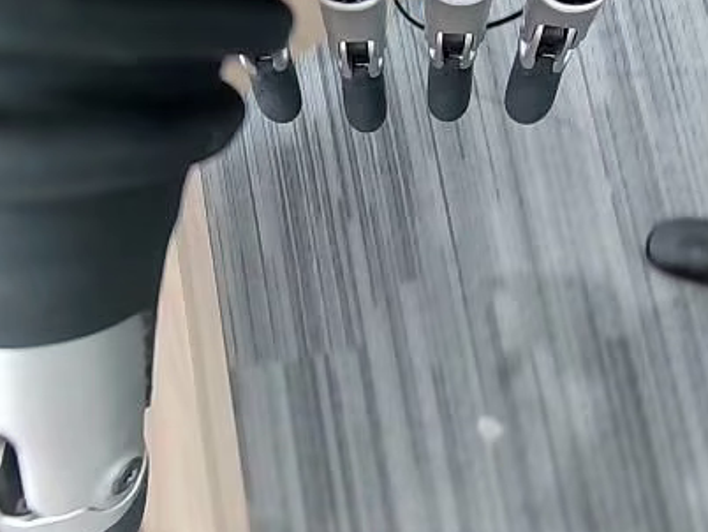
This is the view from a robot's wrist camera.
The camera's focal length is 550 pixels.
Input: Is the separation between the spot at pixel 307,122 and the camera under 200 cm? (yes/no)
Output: yes
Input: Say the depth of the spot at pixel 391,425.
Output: 68.5 cm
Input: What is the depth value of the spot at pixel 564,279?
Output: 61.8 cm
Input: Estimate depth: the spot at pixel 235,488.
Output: 74.0 cm
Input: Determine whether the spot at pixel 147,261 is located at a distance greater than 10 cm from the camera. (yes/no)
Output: no
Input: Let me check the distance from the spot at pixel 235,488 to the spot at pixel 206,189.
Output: 41.1 cm
